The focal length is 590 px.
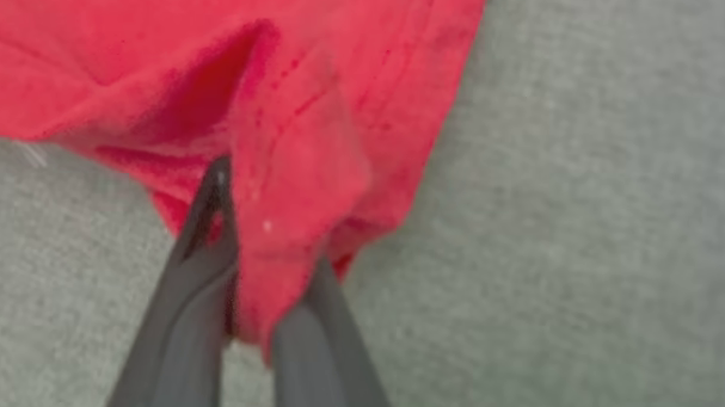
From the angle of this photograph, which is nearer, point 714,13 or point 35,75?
point 35,75

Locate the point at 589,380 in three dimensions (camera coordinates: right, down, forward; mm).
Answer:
(46, 36, 136)

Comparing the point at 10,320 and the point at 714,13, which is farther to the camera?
the point at 714,13

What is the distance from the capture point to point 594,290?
141 millimetres

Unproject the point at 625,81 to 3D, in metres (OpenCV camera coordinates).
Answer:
(0.064, -0.031, 0.157)

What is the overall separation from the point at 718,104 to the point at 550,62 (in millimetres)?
40

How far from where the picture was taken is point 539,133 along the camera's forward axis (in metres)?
0.150

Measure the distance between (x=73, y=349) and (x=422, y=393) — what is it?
0.078m

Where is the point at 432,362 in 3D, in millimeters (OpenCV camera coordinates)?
(14, 33, 133)

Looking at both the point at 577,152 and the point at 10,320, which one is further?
the point at 577,152

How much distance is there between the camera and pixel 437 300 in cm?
13.7

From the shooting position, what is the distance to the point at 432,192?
0.469 ft

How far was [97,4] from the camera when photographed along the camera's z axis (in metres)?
0.150

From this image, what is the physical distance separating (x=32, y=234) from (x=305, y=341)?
0.097m

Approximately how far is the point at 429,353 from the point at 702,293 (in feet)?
0.199

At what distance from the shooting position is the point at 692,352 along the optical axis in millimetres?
140

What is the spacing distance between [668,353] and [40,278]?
0.459 ft

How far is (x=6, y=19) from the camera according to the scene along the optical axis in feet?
0.483

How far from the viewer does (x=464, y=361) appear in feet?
0.441

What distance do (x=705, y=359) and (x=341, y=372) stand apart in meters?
0.104

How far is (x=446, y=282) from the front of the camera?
138mm
